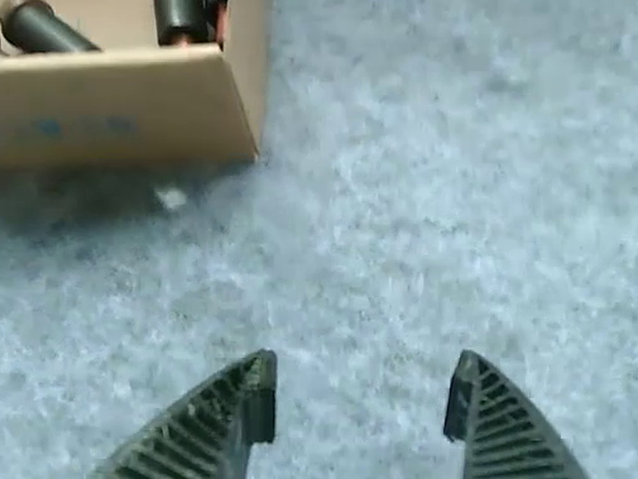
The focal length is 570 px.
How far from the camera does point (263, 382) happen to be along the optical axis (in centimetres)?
11.0

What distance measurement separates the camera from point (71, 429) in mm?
159

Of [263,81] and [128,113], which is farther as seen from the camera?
[263,81]

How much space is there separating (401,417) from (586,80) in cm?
13.1

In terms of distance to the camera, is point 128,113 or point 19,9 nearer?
point 128,113

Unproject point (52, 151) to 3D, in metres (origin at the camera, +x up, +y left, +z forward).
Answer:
(0.029, 0.087, 0.188)

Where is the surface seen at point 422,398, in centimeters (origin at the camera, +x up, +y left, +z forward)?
(-4.4, -2.8, 15.5)

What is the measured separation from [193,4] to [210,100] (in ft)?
0.196

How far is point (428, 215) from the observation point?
0.585ft

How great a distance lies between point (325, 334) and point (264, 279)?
1.00 inches

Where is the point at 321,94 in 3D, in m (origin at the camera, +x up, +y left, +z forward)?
(0.051, -0.001, 0.203)

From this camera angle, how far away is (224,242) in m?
0.180

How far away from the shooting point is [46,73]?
0.506 feet

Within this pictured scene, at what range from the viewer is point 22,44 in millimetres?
206

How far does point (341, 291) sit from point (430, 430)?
0.046m

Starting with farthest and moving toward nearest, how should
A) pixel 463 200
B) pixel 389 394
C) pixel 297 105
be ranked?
pixel 297 105 > pixel 463 200 > pixel 389 394

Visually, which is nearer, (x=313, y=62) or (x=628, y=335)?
(x=628, y=335)

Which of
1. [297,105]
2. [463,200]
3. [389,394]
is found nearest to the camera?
[389,394]

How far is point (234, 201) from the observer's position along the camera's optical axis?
0.186 m

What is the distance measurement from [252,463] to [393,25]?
6.25 inches

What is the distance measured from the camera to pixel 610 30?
205mm

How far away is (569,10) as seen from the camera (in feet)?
0.691
